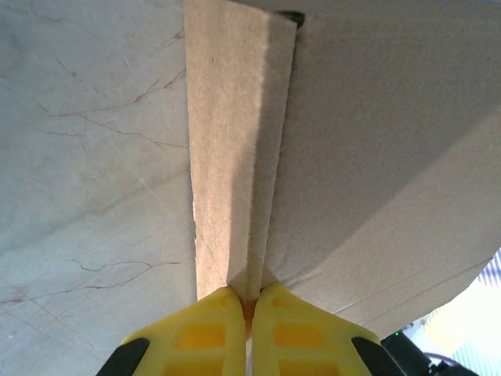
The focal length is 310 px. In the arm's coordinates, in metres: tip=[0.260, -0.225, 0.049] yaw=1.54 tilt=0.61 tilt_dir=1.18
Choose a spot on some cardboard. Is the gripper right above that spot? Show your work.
Cardboard: at (385, 111)
Spot straight below the gripper: (216, 262)
Error right in the image ≈ 0.038 m
Error up in the image ≈ 0.053 m
Image right, in the arm's axes = (cos(yaw), sin(yaw)) = (cos(1.54), sin(1.54)) = (0.031, 1.000)
Image up, in the arm's axes = (-sin(yaw), cos(yaw)) = (-1.000, 0.031)
Move = error right · image right + error up · image up = 0.038 · (0.031, 1.000) + 0.053 · (-1.000, 0.031) = (-0.052, 0.040) m
Goal = tip + move = (0.260, -0.225) + (-0.052, 0.040) = (0.208, -0.185) m
Distance to move = √((-0.052)² + 0.040²) = 0.066 m
Lined up (within 0.02 m)? 0.066 ≥ 0.02, so no
